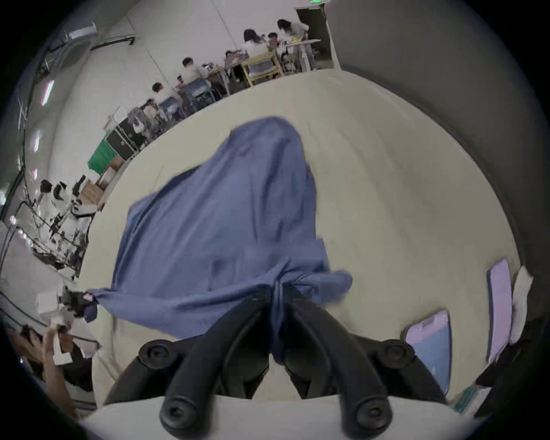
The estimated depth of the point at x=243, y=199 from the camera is 28.4 centimeters.
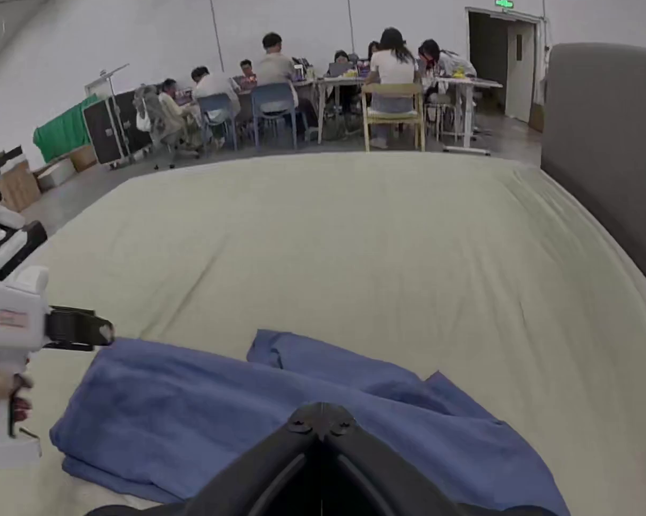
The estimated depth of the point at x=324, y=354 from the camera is 37.1 centimeters.
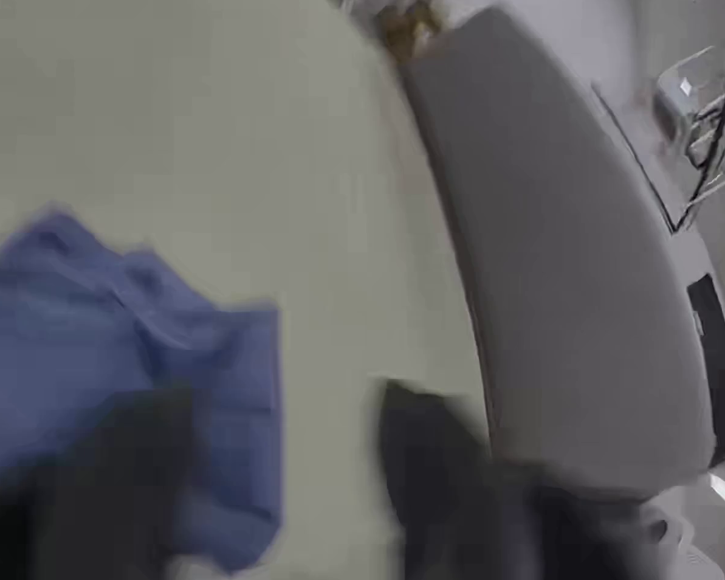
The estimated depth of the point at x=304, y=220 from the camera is 38.4 centimeters.
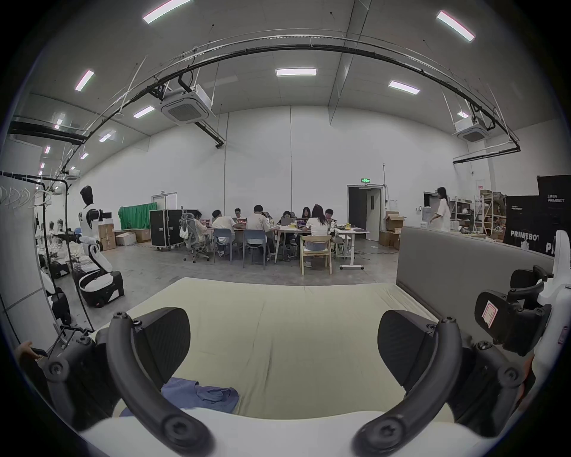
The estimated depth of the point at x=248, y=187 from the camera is 614.3 centimeters.
